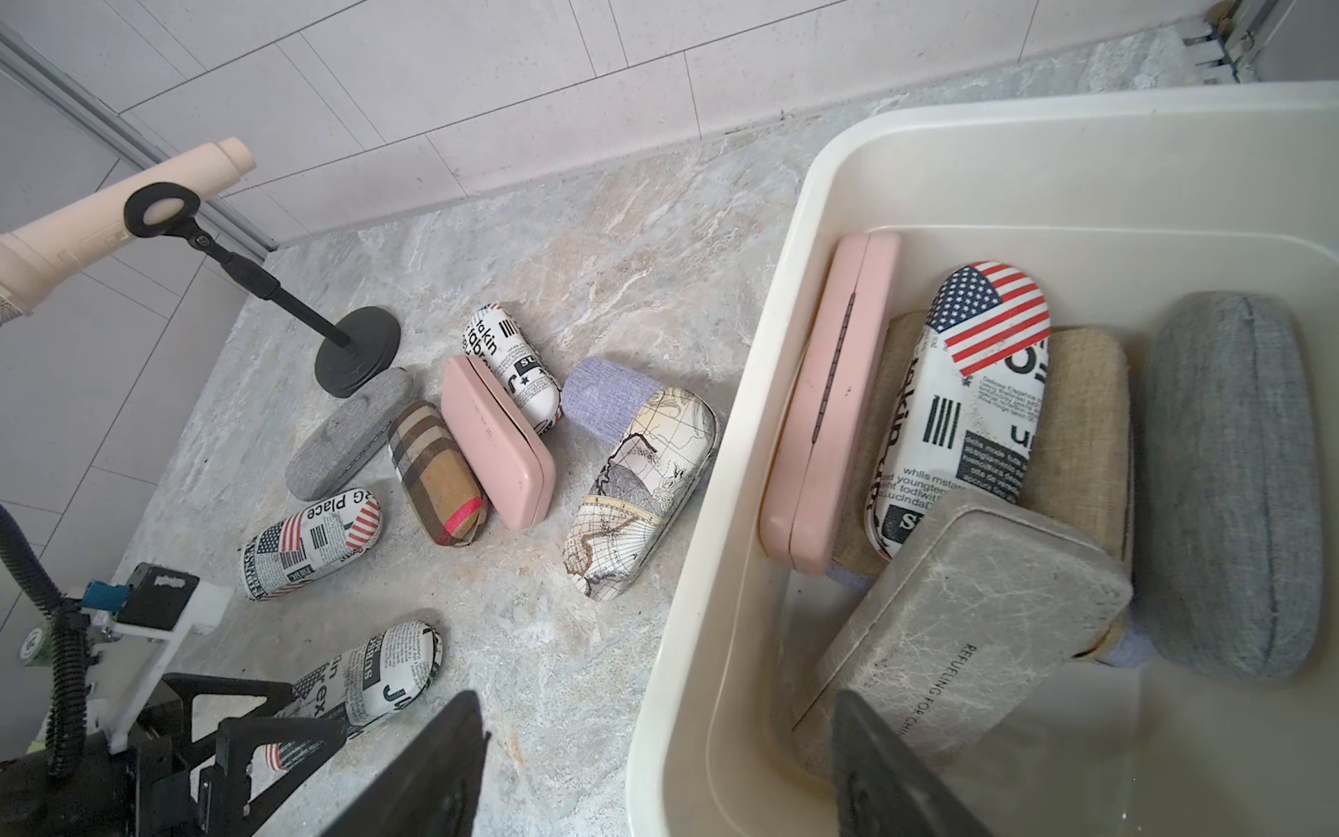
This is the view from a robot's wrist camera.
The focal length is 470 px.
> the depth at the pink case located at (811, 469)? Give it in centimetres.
20.6 centimetres, roughly.
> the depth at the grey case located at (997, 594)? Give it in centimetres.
18.7 centimetres, roughly.
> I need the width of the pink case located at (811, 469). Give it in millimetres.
32 millimetres
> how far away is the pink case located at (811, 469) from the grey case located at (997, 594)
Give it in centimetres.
About 8.4 centimetres.
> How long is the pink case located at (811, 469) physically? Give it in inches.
Maybe 6.4 inches.
